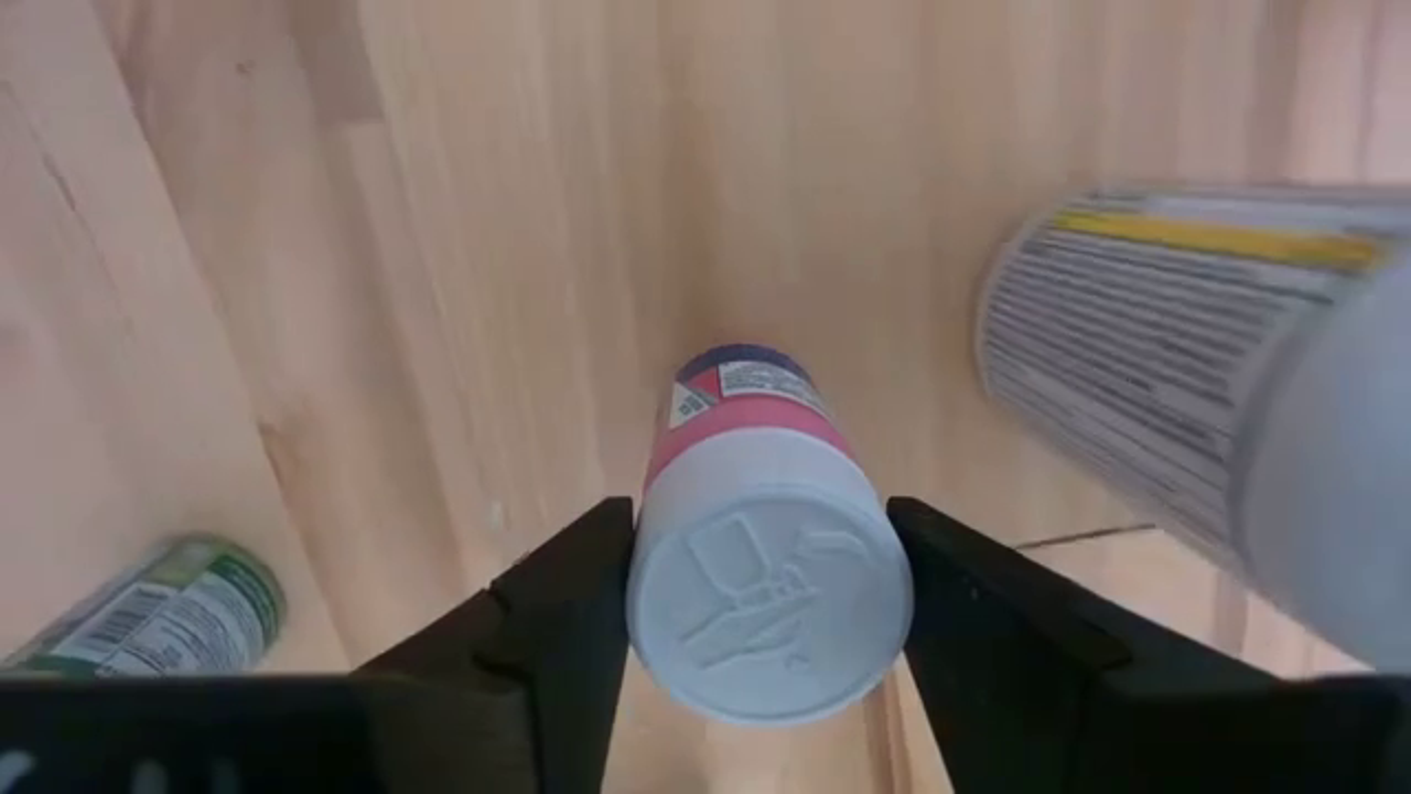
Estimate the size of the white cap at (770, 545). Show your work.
Real size ≈ 4.0 cm
Edges: (770, 428), (770, 722)
Size in the image = 722 - 428 = 294 px
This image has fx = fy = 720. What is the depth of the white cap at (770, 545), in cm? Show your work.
Depth = focal length * real size / size in the image = 720 * 4.0 / 294 = 9.8 cm
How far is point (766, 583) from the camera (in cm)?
9.1
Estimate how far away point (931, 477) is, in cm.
19.2
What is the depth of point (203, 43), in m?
0.19
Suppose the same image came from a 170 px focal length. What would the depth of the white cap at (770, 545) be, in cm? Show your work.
Depth = focal length * real size / size in the image = 170 * 4.0 / 294 = 2.3 cm
